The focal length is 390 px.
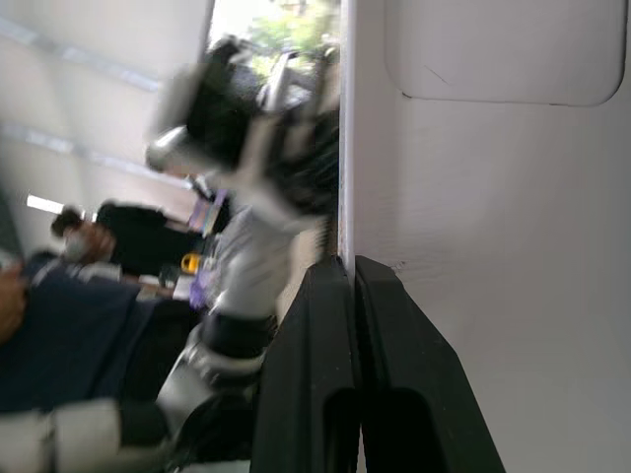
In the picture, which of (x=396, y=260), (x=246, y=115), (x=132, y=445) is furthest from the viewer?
(x=132, y=445)

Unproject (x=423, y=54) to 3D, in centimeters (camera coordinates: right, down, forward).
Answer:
(3.5, -5.7, 12.0)

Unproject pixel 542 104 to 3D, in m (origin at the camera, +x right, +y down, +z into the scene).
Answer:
(0.074, -0.042, 0.123)

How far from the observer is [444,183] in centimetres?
11.5

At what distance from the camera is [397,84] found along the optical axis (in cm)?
11.8

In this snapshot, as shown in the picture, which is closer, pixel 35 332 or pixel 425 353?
pixel 425 353

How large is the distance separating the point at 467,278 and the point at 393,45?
74mm

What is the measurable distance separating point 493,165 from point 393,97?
1.44 inches

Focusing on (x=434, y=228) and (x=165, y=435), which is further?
(x=165, y=435)

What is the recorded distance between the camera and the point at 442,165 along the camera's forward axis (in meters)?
0.116

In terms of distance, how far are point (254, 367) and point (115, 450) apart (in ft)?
0.387

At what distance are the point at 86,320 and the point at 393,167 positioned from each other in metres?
1.022

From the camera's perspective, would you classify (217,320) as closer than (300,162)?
No

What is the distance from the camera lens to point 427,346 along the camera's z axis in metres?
0.065

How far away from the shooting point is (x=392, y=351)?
0.064 meters

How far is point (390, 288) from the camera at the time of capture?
0.249 ft

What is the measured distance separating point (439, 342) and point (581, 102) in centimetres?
10.7

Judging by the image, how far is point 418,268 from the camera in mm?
109

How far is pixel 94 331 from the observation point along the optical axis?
0.926 m

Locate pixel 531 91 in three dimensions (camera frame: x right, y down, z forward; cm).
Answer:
(7.1, -4.7, 12.4)

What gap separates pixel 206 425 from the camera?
0.999 ft

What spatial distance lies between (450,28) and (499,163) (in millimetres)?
46

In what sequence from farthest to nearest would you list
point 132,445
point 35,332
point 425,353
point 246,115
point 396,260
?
point 35,332, point 132,445, point 246,115, point 396,260, point 425,353
